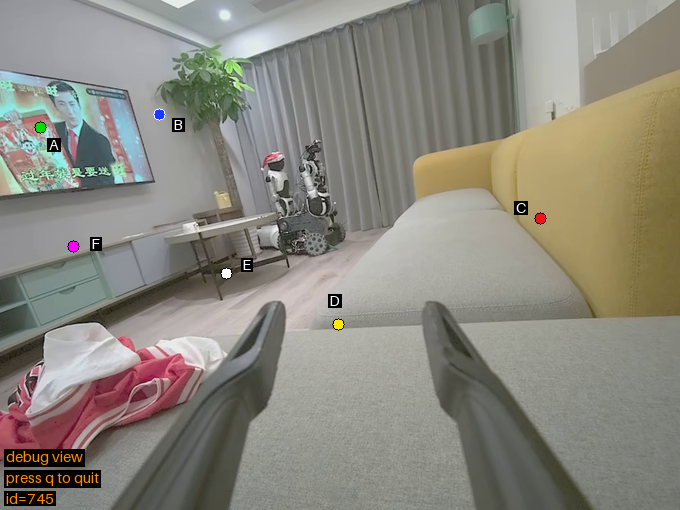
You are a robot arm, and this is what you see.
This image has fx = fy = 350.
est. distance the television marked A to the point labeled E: 1.45 metres
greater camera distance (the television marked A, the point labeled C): the television marked A
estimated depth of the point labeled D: 0.74 metres
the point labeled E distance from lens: 2.80 metres
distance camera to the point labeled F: 2.30 metres
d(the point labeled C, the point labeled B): 3.20 metres
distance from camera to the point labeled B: 3.13 metres
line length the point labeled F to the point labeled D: 2.34 metres
